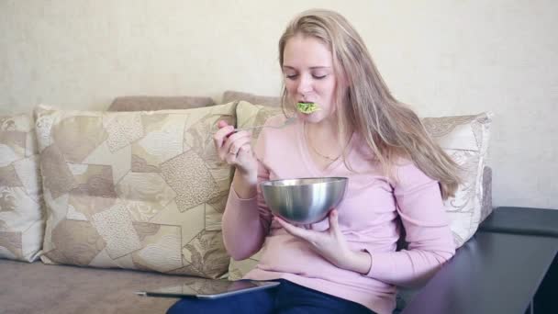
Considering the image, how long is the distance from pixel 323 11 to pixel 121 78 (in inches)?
50.3

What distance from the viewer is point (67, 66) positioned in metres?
2.35

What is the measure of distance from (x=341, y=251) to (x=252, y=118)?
24.2 inches

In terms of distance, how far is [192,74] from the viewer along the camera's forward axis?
2.06 meters

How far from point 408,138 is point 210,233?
2.32ft

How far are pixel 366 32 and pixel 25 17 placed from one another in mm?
1589

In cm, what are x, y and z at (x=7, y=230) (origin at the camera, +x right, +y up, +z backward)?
(-94, -26, -189)

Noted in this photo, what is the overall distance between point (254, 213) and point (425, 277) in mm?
406

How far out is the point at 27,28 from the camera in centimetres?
242

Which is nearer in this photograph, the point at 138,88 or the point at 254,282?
the point at 254,282

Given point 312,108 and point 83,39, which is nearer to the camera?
point 312,108

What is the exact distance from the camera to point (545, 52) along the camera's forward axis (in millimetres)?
1494

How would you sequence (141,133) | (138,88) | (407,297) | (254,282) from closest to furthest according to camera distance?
1. (254,282)
2. (407,297)
3. (141,133)
4. (138,88)

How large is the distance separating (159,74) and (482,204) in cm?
132

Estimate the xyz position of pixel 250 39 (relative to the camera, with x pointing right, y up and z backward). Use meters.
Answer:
(-0.10, 0.42, -1.92)

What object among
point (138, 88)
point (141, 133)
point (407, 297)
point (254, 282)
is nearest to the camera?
point (254, 282)

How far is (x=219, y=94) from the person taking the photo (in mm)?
2012

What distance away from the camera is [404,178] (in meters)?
1.16

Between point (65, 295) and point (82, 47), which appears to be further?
point (82, 47)

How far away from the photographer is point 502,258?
3.70ft

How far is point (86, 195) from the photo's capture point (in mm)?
1797

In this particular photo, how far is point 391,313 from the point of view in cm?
116

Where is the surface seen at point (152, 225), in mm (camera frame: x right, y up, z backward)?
(-392, -212, -1687)
